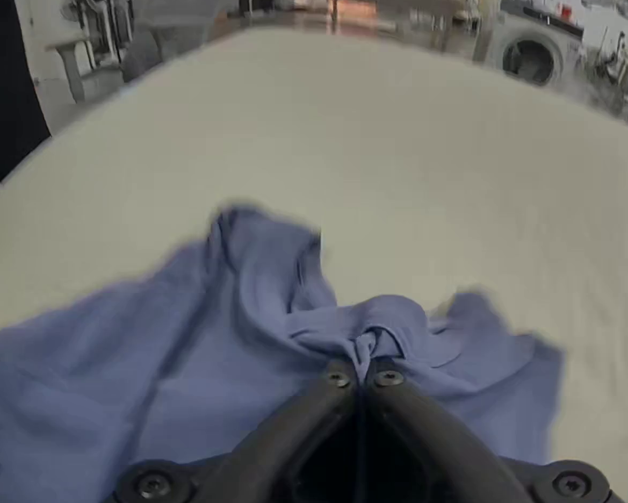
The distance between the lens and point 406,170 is 31.3 cm.
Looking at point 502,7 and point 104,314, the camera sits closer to point 104,314.
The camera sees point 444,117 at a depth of 40.7 cm.
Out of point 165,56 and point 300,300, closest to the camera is point 300,300.
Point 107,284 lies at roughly 21.4 cm from the camera.
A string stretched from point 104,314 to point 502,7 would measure 208.2 cm.
